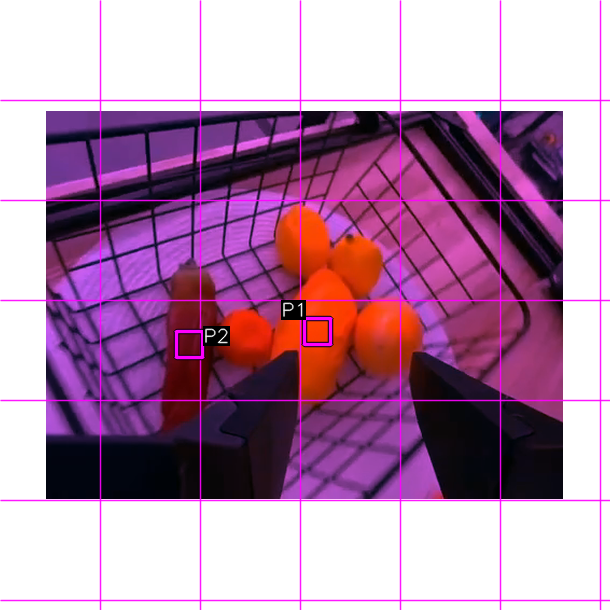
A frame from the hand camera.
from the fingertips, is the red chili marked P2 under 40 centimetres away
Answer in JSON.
{"result": true}

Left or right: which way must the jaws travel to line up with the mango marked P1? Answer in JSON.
{"result": "left"}

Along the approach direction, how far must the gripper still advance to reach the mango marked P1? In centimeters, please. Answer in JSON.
{"result_cm": 14.5}

